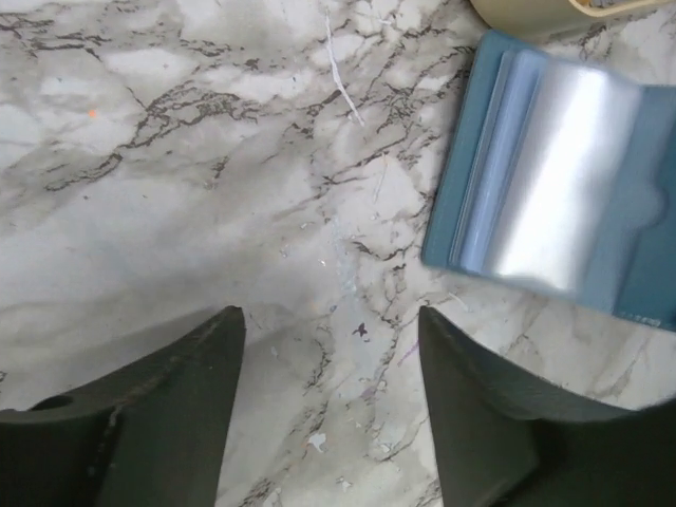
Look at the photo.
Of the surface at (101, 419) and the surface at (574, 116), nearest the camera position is the surface at (101, 419).
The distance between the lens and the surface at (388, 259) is 19 centimetres.
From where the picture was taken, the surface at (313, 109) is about 17 centimetres away.
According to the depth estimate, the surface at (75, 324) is 13 centimetres from the camera.
